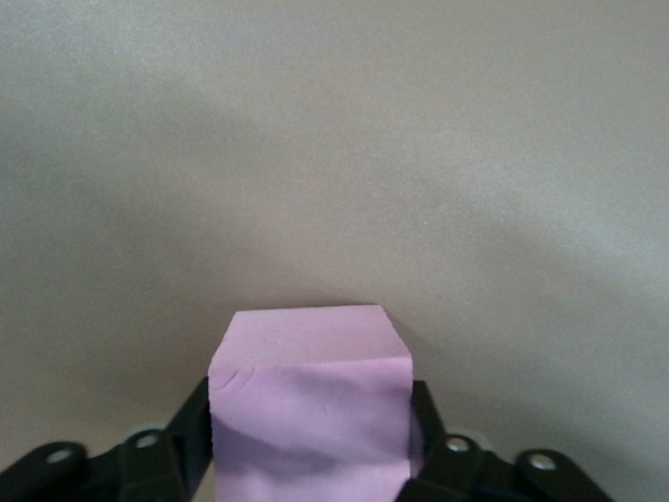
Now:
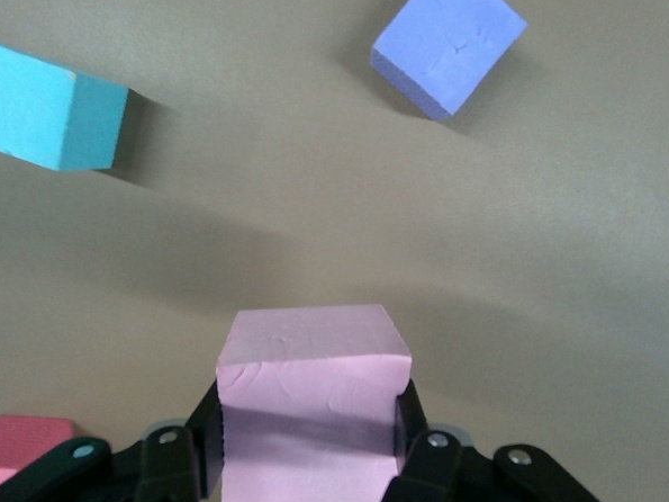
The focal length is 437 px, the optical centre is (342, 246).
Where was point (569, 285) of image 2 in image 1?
[468, 84]
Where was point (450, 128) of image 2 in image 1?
out of view
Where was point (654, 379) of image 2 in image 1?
[586, 293]
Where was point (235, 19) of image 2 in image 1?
out of view
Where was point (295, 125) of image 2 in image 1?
out of view
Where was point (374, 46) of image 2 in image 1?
out of view
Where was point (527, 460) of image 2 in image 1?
on the gripper
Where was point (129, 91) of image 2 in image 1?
out of view
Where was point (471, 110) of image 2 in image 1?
out of view
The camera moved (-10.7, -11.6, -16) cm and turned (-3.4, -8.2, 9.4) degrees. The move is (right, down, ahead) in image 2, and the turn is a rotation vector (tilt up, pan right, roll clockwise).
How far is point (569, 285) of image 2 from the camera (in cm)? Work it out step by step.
In image 1: (468, 84)
Lens distortion: small
With the camera's turn undone = (468, 84) rotated by (3.4, 8.2, -9.4) degrees = (510, 19)
Disparity in y = 19 - 285 = -266 px
Pixels from centre = 19 - 246 = -227 px
Depth = (focal length · move down - pixels from centre · move ahead) / disparity = (437 · (-11.6) - (-227) · (-16)) / (-266) = (-5069.2 - 3632) / (-266) = -8701.2 / (-266) = 32.7 cm
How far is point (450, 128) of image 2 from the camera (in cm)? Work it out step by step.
In image 1: out of view, so can't triangulate
Depth by eye ≈ 30.4 cm
